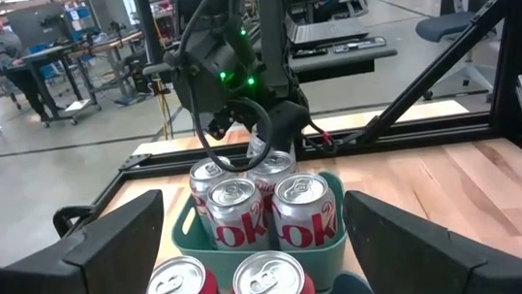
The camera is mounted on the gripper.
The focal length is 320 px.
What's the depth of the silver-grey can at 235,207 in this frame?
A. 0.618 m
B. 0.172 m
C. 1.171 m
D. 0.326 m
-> D
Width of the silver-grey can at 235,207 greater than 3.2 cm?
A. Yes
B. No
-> A
